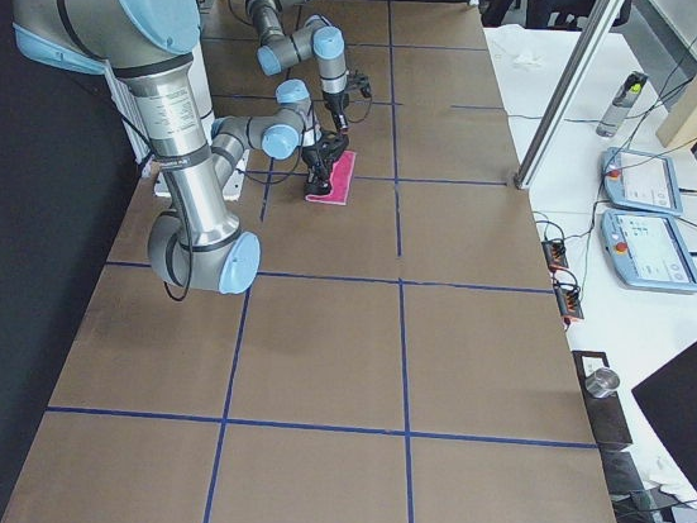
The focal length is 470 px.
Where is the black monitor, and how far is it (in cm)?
(679, 398), 88.4 cm
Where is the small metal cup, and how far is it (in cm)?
(600, 383), 109.2 cm
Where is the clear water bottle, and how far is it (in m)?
(621, 103), 1.666 m
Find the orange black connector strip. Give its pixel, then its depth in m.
(568, 300), 1.285 m
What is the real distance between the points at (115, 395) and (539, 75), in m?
2.071
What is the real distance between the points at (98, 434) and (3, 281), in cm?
38.0
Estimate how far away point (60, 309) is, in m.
1.236
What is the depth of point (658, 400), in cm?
94.3
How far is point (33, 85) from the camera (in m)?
1.010
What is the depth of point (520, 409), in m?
1.041
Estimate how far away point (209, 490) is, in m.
0.943
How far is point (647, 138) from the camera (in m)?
1.756
